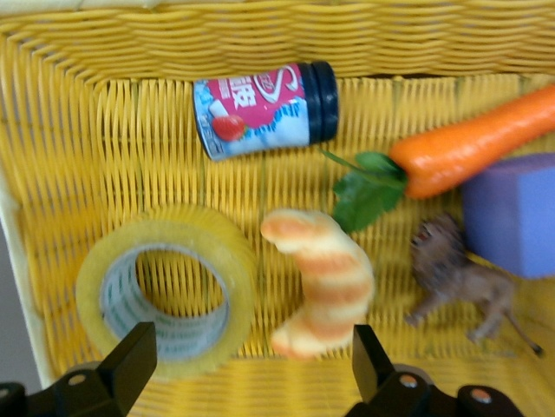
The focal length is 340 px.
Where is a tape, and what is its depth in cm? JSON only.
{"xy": [195, 345], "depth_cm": 22.7}
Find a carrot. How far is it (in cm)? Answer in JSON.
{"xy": [438, 158], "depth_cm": 19.6}
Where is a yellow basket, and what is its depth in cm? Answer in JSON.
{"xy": [101, 148], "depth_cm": 23.0}
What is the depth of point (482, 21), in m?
0.17
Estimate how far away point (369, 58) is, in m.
0.20
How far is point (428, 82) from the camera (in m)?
0.22
